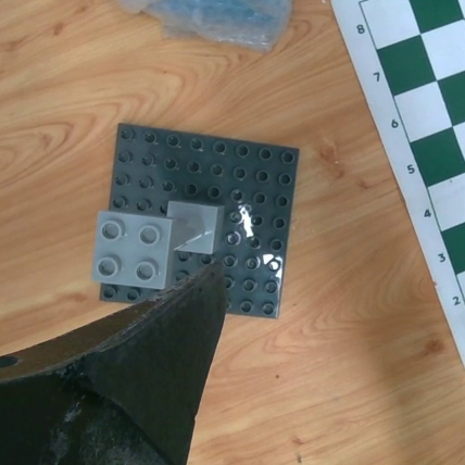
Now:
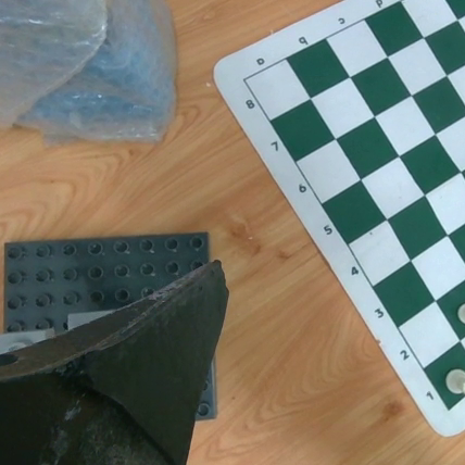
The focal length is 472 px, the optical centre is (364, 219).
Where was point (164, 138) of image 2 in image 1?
[273, 48]
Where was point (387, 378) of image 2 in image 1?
[435, 318]
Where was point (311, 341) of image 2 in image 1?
[373, 270]
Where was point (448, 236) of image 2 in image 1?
out of view
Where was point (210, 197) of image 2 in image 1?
[306, 115]
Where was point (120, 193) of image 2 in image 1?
[224, 95]
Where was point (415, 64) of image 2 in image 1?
out of view
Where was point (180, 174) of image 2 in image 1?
[282, 87]
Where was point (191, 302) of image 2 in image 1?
on the gripper
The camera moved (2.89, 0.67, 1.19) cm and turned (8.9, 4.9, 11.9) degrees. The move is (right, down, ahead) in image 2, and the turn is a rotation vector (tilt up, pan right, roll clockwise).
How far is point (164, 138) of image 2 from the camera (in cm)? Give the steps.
In image 1: (273, 48)
Lens distortion: small
Without the rotation = (273, 48) rotated by (-8.9, -4.9, -11.9) degrees = (209, 150)
Disparity in x = 209 - 164 = 45 px
Pixels from centre = 209 - 364 = -155 px
Depth = (focal length · move right - pixels from centre · move ahead) / disparity = (472 · 2.89 - (-155) · 1.19) / 45 = (1364.08 - (-184.45)) / 45 = 1548.53 / 45 = 34.4 cm
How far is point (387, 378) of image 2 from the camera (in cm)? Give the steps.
In image 1: (435, 318)
Lens distortion: small
Without the rotation = (435, 318) rotated by (-8.9, -4.9, -11.9) degrees = (424, 382)
Disparity in x = 424 - 387 = 37 px
Pixels from centre = 424 - 364 = 60 px
Depth = (focal length · move right - pixels from centre · move ahead) / disparity = (472 · 2.89 - 60 · 1.19) / 37 = (1364.08 - 71.4) / 37 = 1292.68 / 37 = 34.9 cm
